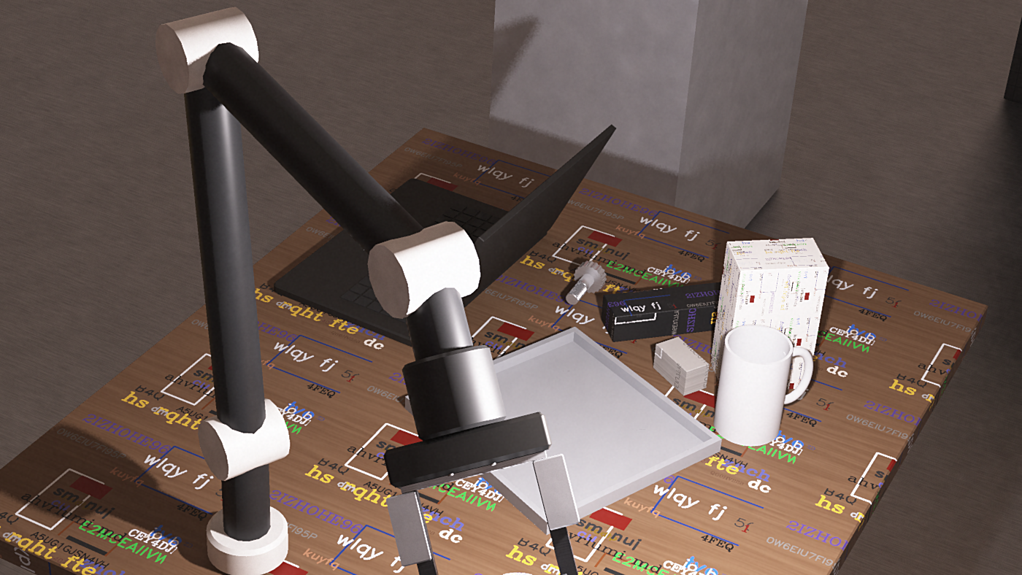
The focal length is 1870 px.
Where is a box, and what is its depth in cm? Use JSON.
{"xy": [681, 365], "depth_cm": 211.7}
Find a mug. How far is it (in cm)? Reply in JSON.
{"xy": [756, 384], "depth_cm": 201.2}
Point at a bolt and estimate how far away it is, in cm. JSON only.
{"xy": [586, 281], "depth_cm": 226.6}
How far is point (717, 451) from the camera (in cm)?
204.7
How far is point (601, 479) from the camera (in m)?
1.995
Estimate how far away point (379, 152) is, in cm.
390.7
